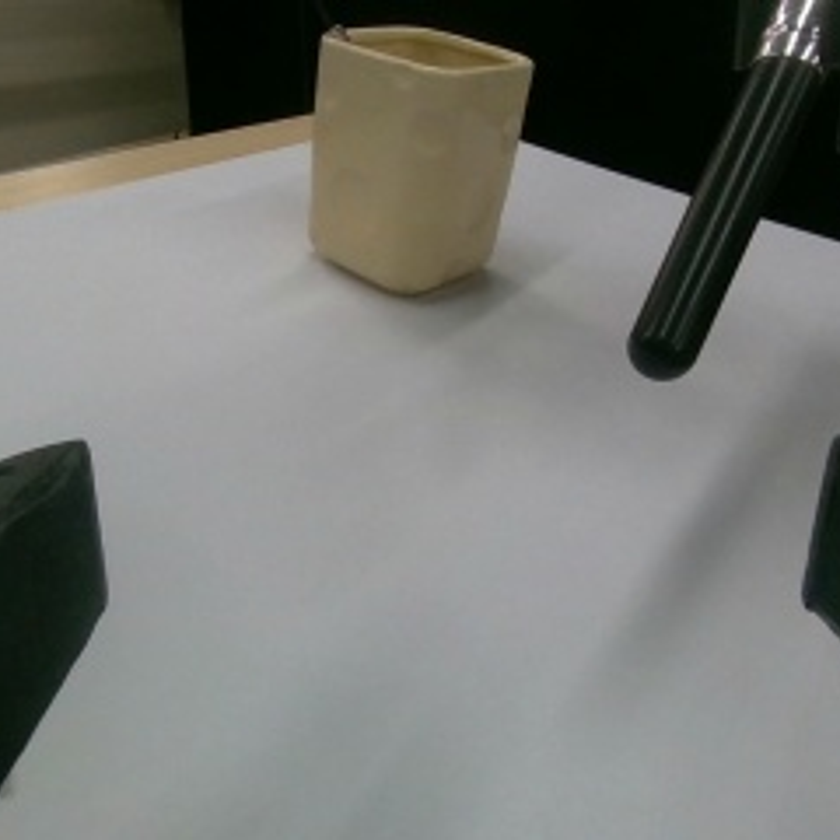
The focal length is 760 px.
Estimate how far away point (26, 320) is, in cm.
32.2
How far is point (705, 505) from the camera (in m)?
0.279
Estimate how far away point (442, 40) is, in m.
0.383
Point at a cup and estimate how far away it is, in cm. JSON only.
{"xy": [421, 89], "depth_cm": 31.8}
